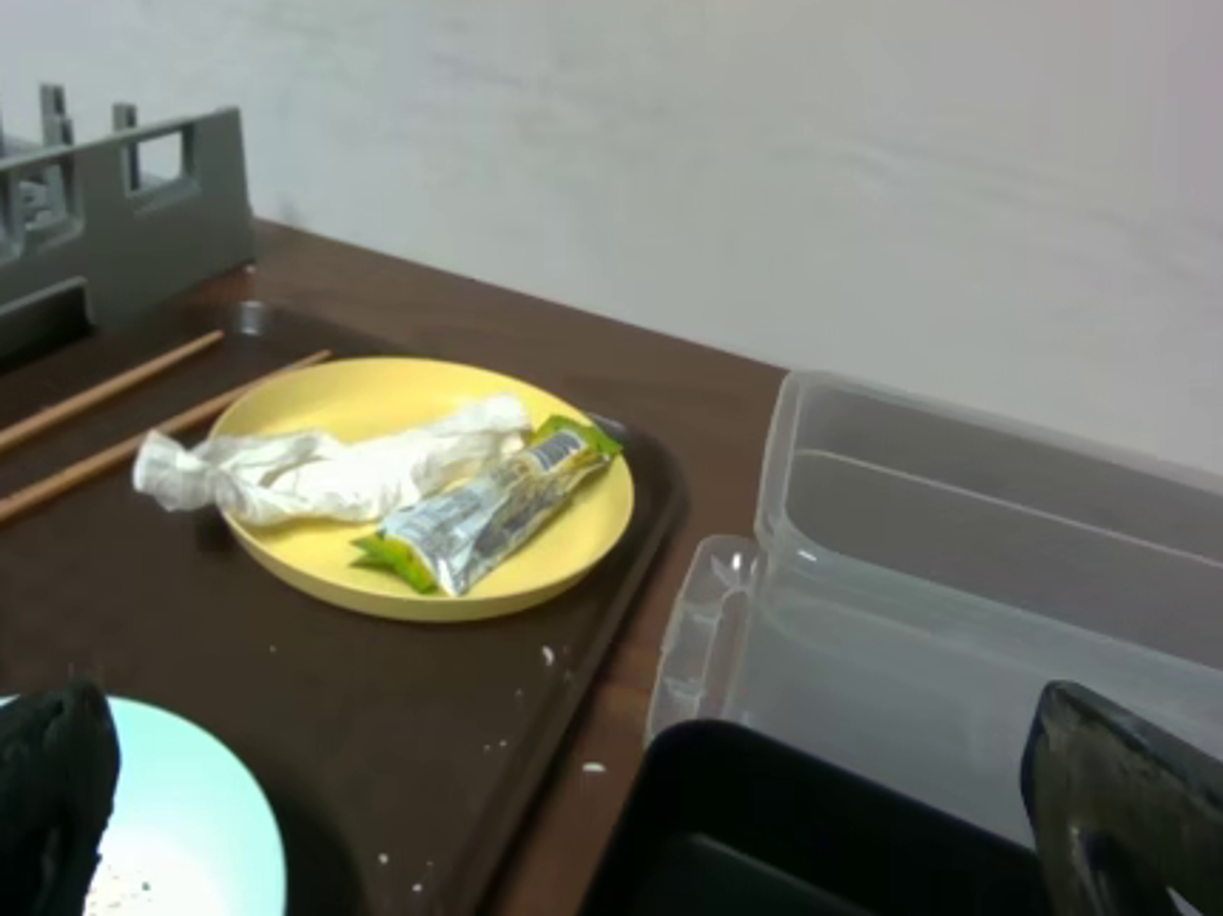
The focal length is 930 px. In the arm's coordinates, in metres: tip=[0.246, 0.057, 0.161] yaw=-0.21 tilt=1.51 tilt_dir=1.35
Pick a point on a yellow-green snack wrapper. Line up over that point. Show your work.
Yellow-green snack wrapper: pixel (447, 539)
Spot straight below the gripper: below the picture
Gap right in the picture ~ -0.027 m
Gap up in the picture ~ 0.231 m
Picture right, in the arm's axes = (cos(yaw), sin(yaw)) = (cos(-0.21), sin(-0.21)) = (0.978, -0.208)
Picture up, in the arm's axes = (-sin(yaw), cos(yaw)) = (0.208, 0.978)
Move = gap right * picture right + gap up * picture up = -0.027 * (0.978, -0.208) + 0.231 * (0.208, 0.978) = (0.022, 0.232) m
Goal = tip + move = (0.246, 0.057) + (0.022, 0.232) = (0.268, 0.289) m
Length of the move = sqrt(0.022**2 + 0.232**2) = 0.233 m
Lined up before the move (within 0.02 m)? 0.233 >= 0.02, so no
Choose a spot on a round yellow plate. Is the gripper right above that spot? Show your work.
Round yellow plate: pixel (359, 399)
Spot straight below the gripper: below the picture
Gap right in the picture ~ -0.084 m
Gap up in the picture ~ 0.345 m
Picture right, in the arm's axes = (cos(yaw), sin(yaw)) = (cos(-0.21), sin(-0.21)) = (0.978, -0.208)
Picture up, in the arm's axes = (-sin(yaw), cos(yaw)) = (0.208, 0.978)
Move = gap right * picture right + gap up * picture up = -0.084 * (0.978, -0.208) + 0.345 * (0.208, 0.978) = (-0.010, 0.355) m
Goal = tip + move = (0.246, 0.057) + (-0.010, 0.355) = (0.236, 0.412) m
Length of the move = sqrt((-0.010)**2 + 0.355**2) = 0.355 m
Lined up (within 0.02 m)? 0.355 >= 0.02, so no
